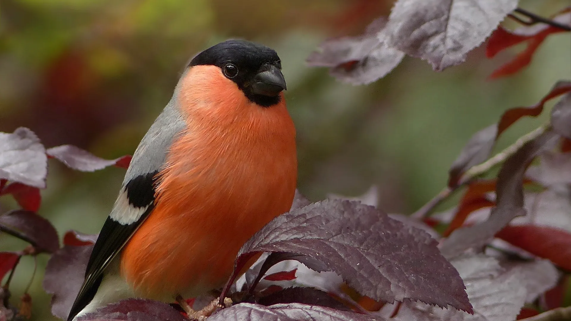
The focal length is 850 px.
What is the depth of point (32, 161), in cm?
31.1
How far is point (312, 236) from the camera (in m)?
0.278
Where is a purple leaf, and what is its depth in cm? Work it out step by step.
Location: (365, 252)
Opposite edges: (269, 223), (462, 284)
Size in the image = √((462 − 269)² + (284 − 223)²) = 202 px
True size ≈ 6.7 cm
Depth = focal length × true size ÷ size in the image = 850 × 6.7 ÷ 202 = 28.2 cm
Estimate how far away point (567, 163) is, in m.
0.387
